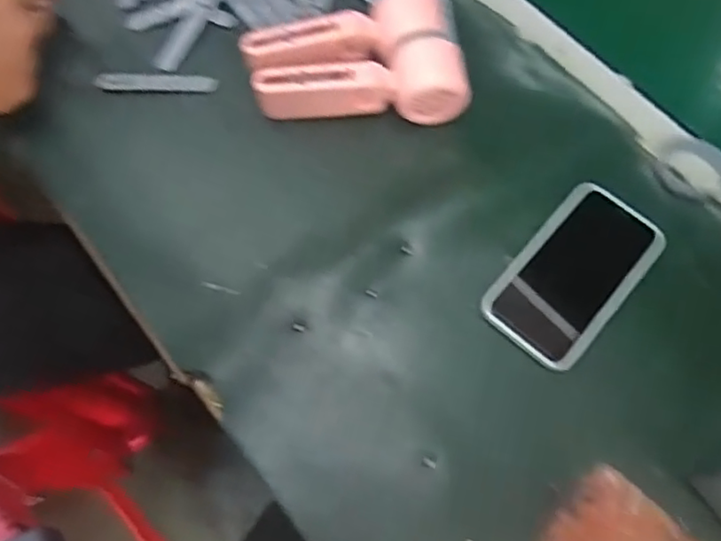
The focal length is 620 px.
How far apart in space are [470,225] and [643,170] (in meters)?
0.140

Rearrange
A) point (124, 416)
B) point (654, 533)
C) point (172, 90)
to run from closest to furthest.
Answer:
point (654, 533)
point (172, 90)
point (124, 416)

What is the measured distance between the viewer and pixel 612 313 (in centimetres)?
45.4

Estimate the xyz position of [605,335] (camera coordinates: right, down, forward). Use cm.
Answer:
(17.6, 4.7, 44.9)

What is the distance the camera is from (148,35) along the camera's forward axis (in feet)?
1.812

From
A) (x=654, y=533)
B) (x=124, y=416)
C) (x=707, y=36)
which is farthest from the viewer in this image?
(x=124, y=416)

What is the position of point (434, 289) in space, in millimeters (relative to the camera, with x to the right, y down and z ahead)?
(56, 14, 473)

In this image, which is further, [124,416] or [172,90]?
[124,416]

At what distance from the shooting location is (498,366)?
0.445 metres

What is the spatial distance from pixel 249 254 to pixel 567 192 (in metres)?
0.257

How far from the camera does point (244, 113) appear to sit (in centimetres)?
52.8

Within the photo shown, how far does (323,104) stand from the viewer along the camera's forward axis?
0.501m

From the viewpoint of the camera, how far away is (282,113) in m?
0.507

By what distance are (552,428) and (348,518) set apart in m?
0.150

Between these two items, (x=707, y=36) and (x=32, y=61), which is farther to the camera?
(x=707, y=36)

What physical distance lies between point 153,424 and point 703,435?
3.067 ft

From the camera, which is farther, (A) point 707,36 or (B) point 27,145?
(A) point 707,36

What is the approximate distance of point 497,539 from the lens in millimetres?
400

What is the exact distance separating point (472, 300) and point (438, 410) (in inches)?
3.39

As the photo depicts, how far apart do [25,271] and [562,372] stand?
503 millimetres

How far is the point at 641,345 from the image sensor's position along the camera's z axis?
1.492 feet

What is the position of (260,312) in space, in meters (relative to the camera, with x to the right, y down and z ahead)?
(-0.074, 0.031, 0.464)

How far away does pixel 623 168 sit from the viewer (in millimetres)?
490
